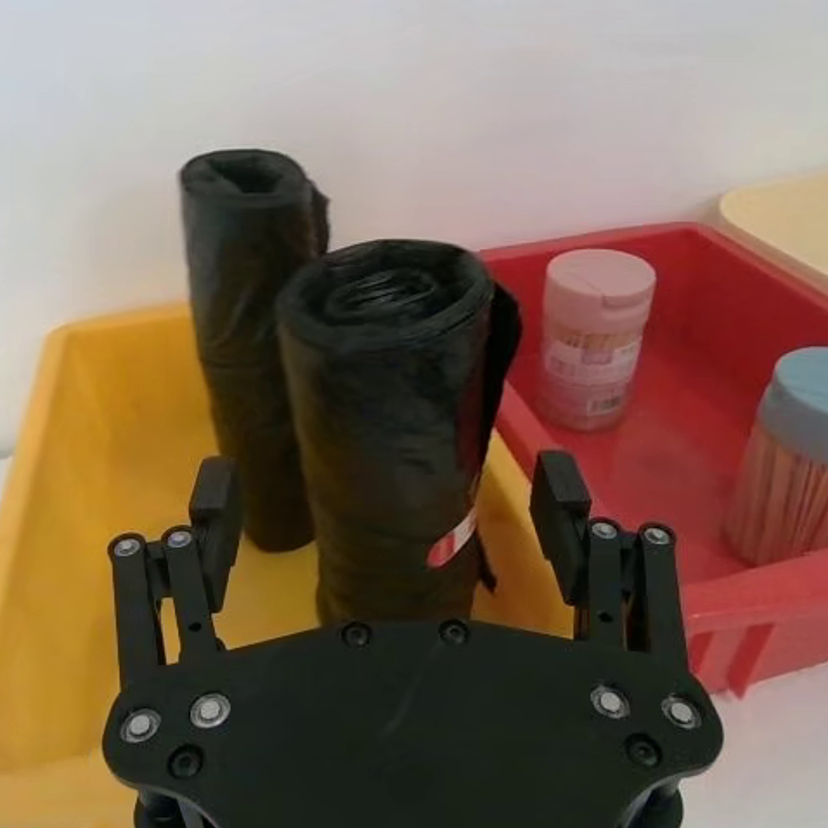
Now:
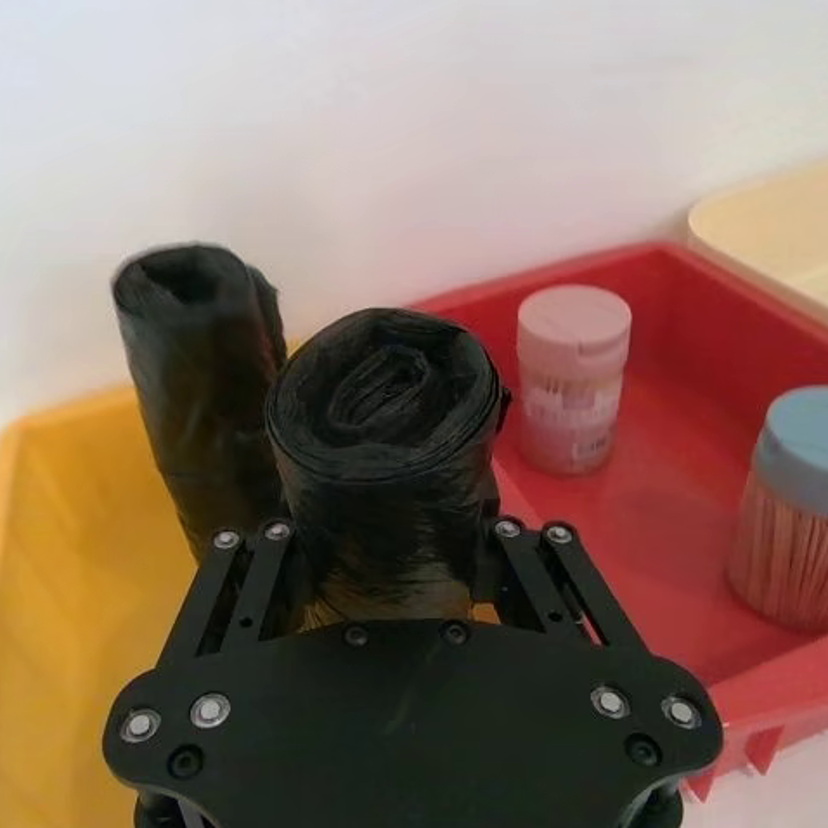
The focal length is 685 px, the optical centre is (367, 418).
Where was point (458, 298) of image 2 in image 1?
[489, 255]
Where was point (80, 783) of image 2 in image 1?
[98, 651]
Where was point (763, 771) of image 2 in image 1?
[740, 696]
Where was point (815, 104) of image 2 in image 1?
out of view
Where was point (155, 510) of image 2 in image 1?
[183, 428]
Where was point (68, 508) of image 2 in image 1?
[102, 416]
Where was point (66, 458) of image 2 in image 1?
[106, 367]
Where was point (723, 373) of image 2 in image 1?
[739, 348]
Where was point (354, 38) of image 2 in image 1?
out of view
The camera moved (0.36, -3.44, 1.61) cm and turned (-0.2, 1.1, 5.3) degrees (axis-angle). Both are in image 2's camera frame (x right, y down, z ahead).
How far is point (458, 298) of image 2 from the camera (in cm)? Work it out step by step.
Match in image 1: (489, 255)
Lens distortion: small
With the camera's turn undone = (489, 255) rotated by (0.2, -1.1, -5.3) degrees = (460, 243)
Parallax in y = 243 - 298 = -55 px
Pixels from centre = 243 - 418 = -175 px
Depth = (focal length × move down - pixels from centre × move ahead) / parallax = (685 × (-3.44) - (-175) × 1.61) / (-55) = (-2356.4 - (-281.75)) / (-55) = -2074.65 / (-55) = 37.7 cm
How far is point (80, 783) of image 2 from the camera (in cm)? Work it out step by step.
Match in image 1: (98, 651)
Lens distortion: small
With the camera's turn undone = (98, 651) rotated by (0.2, -1.1, -5.3) degrees = (106, 675)
Parallax in y = 675 - 783 = -108 px
Pixels from centre = 675 - 418 = 257 px
Depth = (focal length × move down - pixels from centre × move ahead) / parallax = (685 × (-3.44) - 257 × 1.61) / (-108) = (-2356.4 - 413.77) / (-108) = -2770.17 / (-108) = 25.6 cm
